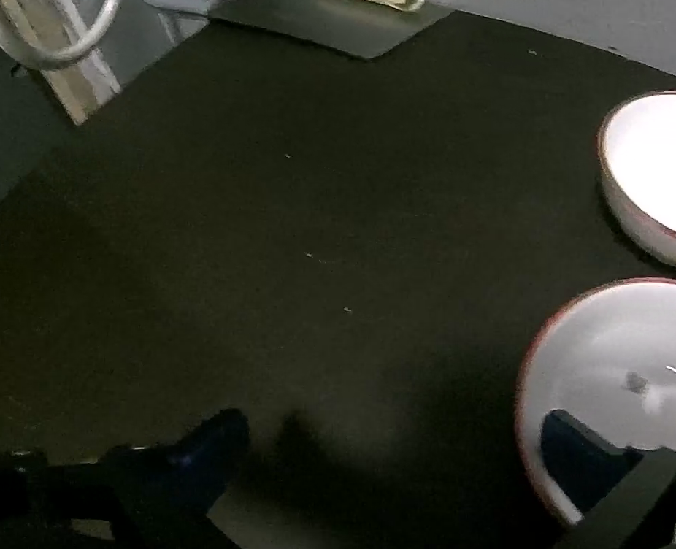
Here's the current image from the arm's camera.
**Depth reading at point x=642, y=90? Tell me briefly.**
The depth is 26 centimetres.

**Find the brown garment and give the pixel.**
I can't find the brown garment in this picture.

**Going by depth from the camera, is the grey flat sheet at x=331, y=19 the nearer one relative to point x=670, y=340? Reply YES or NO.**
NO

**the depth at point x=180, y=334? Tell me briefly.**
I'd say 23 centimetres.

